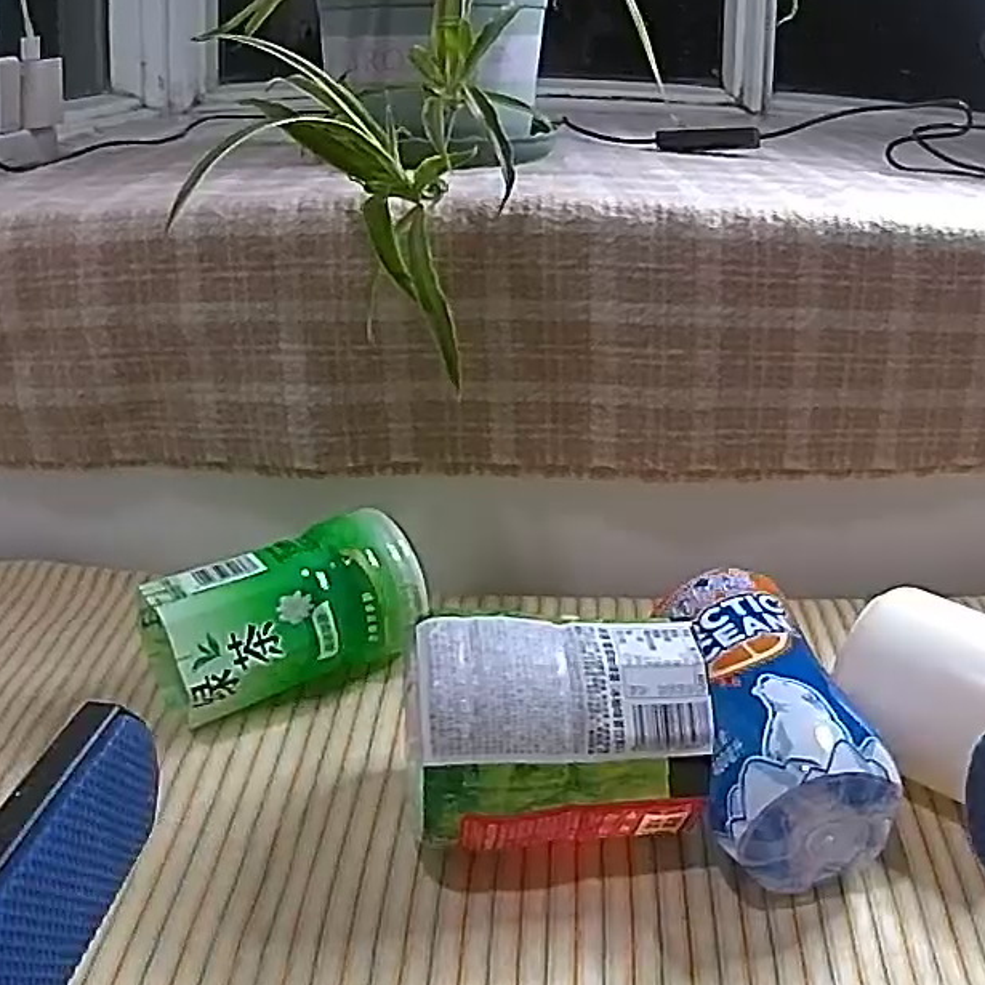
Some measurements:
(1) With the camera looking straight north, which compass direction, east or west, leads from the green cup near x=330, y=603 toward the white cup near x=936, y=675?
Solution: East
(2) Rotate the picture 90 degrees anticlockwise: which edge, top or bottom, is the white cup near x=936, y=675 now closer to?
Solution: Top
